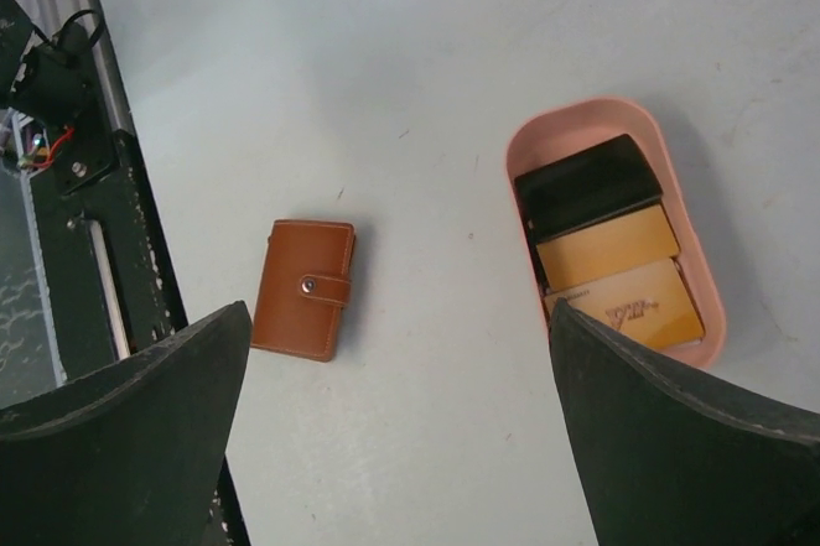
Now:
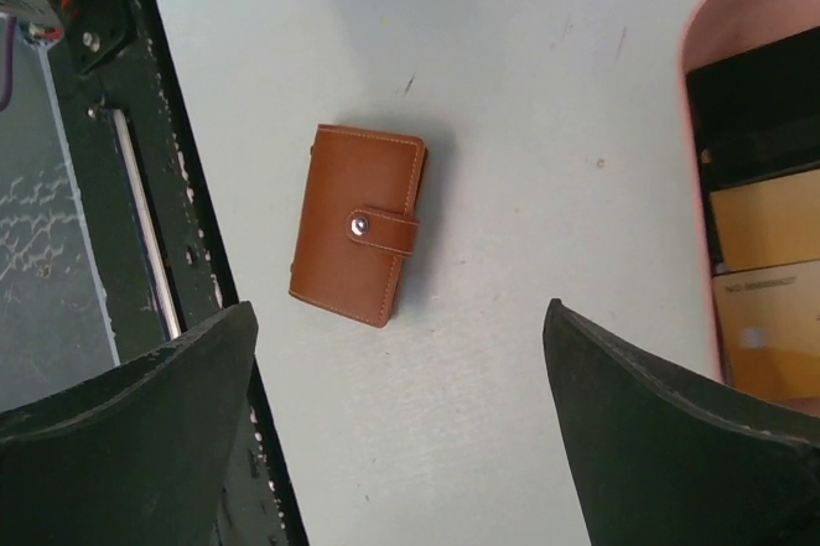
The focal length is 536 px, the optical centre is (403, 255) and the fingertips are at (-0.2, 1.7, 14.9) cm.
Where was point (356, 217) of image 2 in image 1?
[305, 280]
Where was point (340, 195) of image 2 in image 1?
[292, 266]
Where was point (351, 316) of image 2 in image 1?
[301, 354]
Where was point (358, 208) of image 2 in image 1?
[307, 274]
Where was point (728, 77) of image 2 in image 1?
[534, 178]
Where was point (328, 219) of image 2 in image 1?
[283, 285]
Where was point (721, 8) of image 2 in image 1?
[525, 142]
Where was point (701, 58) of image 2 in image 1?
[519, 170]
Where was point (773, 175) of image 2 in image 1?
[568, 231]
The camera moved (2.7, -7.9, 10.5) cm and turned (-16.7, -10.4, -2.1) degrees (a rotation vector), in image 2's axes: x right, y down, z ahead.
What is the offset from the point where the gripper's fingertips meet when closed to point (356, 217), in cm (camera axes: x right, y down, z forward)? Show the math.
Match in image 1: (305, 280)
Lens distortion: small
Without the rotation = (305, 280) rotated by (16.7, 10.4, 2.1) degrees = (405, 120)
Shift in y = 120 - 217 = -97 px
Pixels from centre = 120 - 255 = -135 px
Depth = (focal length * move down - pixels from centre * move ahead) / shift = (536 * (-7.9) - (-135) * 10.5) / (-97) = (-4234.4 - (-1417.5)) / (-97) = -2816.9 / (-97) = 29.0 cm
Right of the camera = (x - centre x) * depth / focal length = (356 - 403) * 29.0 / 536 = -2.5 cm
Down from the camera = (y - centre y) * depth / focal length = (217 - 255) * 29.0 / 536 = -2.1 cm
Offset = (right, down, depth) - fingertips = (-2.5, -2.1, 29.0) - (-0.2, 1.7, 14.9) = (-2.3, -3.8, 14.1) cm
Would closing now pinch that exact spot? no
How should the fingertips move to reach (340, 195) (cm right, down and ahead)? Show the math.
Match in image 1: (292, 266)
Lens distortion: small
Without the rotation = (292, 266) rotated by (16.7, 10.4, 2.1) degrees = (392, 105)
Shift in y = 105 - 195 = -90 px
Pixels from centre = 105 - 255 = -150 px
Depth = (focal length * move down - pixels from centre * move ahead) / shift = (536 * (-7.9) - (-150) * 10.5) / (-90) = (-4234.4 - (-1575)) / (-90) = -2659.4 / (-90) = 29.5 cm
Right of the camera = (x - centre x) * depth / focal length = (340 - 403) * 29.5 / 536 = -3.5 cm
Down from the camera = (y - centre y) * depth / focal length = (195 - 255) * 29.5 / 536 = -3.3 cm
Offset = (right, down, depth) - fingertips = (-3.5, -3.3, 29.5) - (-0.2, 1.7, 14.9) = (-3.3, -5.0, 14.6) cm
Would closing now pinch that exact spot? no
